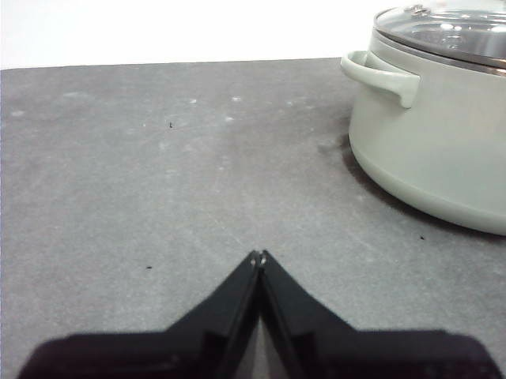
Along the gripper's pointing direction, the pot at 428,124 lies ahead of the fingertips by 14.9 cm.
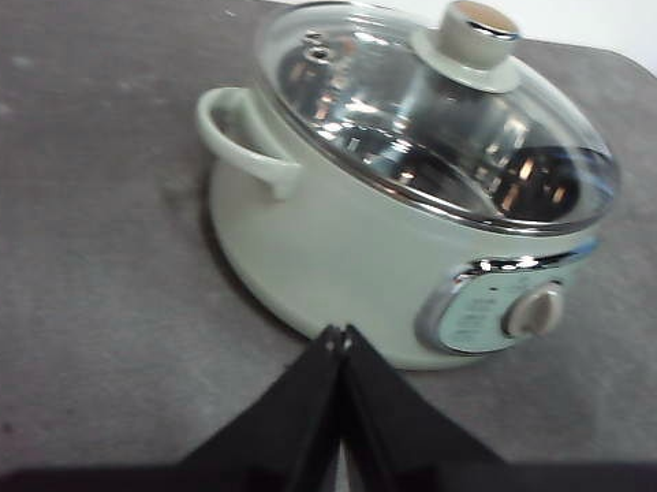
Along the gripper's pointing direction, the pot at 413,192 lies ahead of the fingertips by 16.6 cm.
